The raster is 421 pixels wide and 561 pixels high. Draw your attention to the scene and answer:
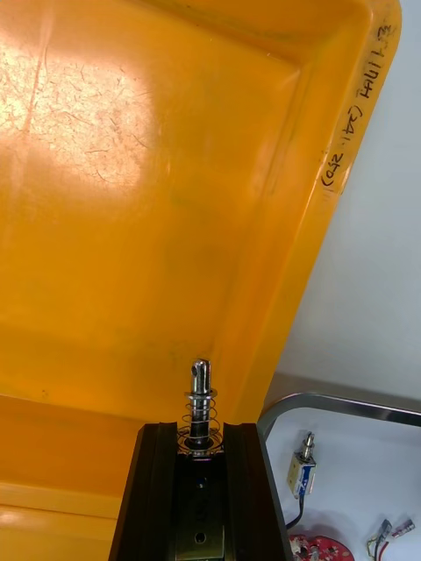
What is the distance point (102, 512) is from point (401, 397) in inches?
9.64

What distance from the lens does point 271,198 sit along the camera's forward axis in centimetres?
21.5

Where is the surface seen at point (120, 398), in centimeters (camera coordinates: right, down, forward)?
(-6.1, 9.4, 25.6)

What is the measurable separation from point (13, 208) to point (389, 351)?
11.62 inches

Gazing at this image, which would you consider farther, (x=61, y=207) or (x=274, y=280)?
(x=61, y=207)

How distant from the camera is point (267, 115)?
0.22 meters

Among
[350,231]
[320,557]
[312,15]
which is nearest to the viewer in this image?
[312,15]

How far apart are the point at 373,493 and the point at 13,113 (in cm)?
40.9

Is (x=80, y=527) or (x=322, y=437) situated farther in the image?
(x=322, y=437)

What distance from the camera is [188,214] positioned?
22.9 centimetres

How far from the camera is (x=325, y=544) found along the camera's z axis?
29.5 cm

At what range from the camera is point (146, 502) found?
0.07m

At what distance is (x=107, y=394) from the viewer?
254 mm

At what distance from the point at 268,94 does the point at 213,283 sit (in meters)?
0.13

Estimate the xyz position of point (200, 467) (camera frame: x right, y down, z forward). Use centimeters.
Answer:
(0.0, 5.4, 9.4)

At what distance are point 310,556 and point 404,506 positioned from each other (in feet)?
0.33

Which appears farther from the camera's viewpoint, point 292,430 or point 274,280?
point 292,430

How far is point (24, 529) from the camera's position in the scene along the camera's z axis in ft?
0.65

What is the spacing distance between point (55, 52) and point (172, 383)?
22.9cm

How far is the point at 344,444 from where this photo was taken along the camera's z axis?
0.29m

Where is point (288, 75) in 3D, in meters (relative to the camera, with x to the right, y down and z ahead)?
(0.055, -0.124, 0.216)

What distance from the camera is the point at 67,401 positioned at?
251 millimetres

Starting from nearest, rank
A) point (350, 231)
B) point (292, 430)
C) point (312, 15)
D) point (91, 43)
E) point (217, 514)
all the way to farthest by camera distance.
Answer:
point (217, 514), point (312, 15), point (91, 43), point (350, 231), point (292, 430)
